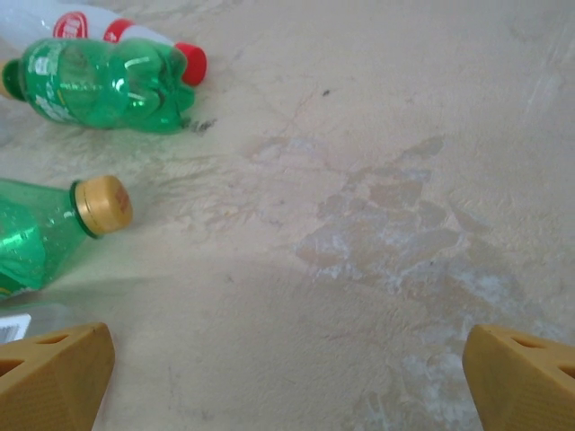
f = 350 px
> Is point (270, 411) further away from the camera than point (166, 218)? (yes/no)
no
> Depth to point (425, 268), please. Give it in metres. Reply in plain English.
From where the picture was taken, point (425, 268) is about 0.170 metres away.
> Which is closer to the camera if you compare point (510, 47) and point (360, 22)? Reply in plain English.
Of point (510, 47) and point (360, 22), the one in front from the camera's view is point (510, 47).
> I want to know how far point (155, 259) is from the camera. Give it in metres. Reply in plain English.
As far as I can tell, point (155, 259) is 0.198 metres from the camera.
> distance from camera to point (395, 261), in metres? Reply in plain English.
Along the camera's viewing axis, point (395, 261) is 0.174 metres out.
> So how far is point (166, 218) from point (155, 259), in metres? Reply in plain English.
The real-world distance between point (166, 218) and point (155, 259) is approximately 0.027 metres.
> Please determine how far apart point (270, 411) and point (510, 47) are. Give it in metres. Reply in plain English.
The 3D distance between point (270, 411) and point (510, 47) comes to 0.290 metres.
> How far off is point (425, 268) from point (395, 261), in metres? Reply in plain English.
The vector from point (395, 261) to point (425, 268) has a length of 0.014 metres.
